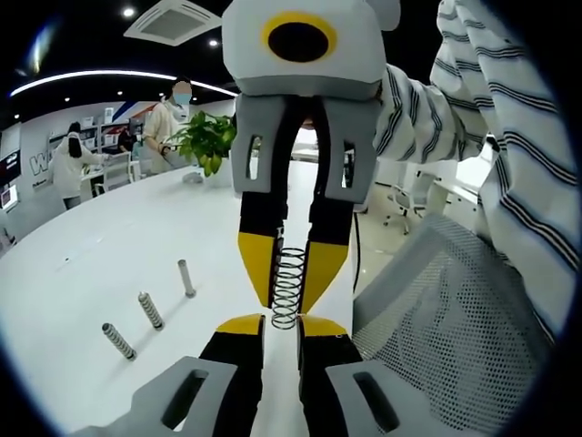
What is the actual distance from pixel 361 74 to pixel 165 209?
2.036 ft

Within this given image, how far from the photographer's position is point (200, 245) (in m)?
0.365

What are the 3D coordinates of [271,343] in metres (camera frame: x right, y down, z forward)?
(-0.016, 0.132, 0.190)

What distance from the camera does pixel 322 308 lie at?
0.803 ft

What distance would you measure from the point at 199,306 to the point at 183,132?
0.699m

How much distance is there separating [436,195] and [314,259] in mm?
3183

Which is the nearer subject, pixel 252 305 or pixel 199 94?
pixel 252 305

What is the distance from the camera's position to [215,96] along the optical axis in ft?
16.174

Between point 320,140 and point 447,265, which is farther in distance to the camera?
point 447,265

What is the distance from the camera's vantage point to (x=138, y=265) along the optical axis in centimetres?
27.7

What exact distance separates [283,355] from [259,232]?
15.6 cm

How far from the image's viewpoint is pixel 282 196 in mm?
105

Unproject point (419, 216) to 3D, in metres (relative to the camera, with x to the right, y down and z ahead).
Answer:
(2.307, -0.192, 2.739)

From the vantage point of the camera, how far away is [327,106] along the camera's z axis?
0.089 meters

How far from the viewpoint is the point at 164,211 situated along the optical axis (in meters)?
0.513

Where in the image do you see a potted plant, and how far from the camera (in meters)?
[208,139], 0.629 meters

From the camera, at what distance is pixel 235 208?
56.8 cm

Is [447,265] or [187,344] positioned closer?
[447,265]
